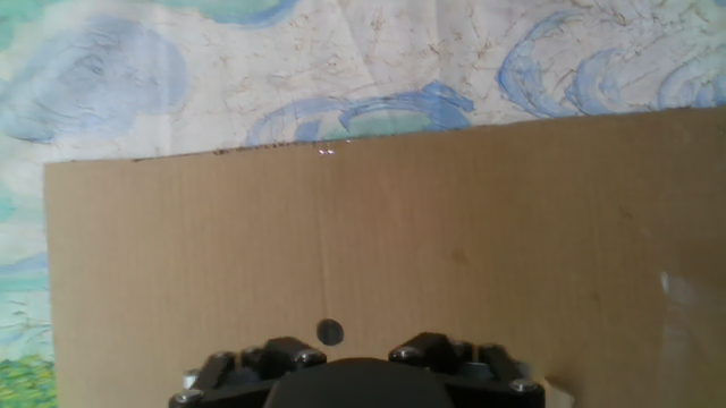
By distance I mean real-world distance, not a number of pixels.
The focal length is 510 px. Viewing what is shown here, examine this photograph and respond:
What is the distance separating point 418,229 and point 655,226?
0.19 m

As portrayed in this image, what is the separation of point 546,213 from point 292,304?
221 millimetres

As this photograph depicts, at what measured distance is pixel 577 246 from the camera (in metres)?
0.42

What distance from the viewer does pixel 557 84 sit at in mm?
428

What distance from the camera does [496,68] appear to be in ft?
1.41

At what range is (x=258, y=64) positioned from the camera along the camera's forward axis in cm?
43.2

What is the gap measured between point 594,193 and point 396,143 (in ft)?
0.55

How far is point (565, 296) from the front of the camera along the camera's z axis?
416 mm

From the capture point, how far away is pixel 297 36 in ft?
1.42

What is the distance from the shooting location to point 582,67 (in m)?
0.43

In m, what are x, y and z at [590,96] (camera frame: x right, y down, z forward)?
(0.186, -0.085, 0.427)

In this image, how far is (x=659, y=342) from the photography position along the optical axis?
0.41 m

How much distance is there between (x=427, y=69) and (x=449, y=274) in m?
0.17

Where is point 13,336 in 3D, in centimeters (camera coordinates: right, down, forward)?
(-29.4, 11.4, 42.7)

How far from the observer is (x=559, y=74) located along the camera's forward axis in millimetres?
428

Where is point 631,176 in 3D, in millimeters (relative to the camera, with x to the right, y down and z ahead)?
(216, -19, 420)

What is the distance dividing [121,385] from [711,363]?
0.48 m

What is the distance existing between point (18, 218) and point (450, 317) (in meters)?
0.37
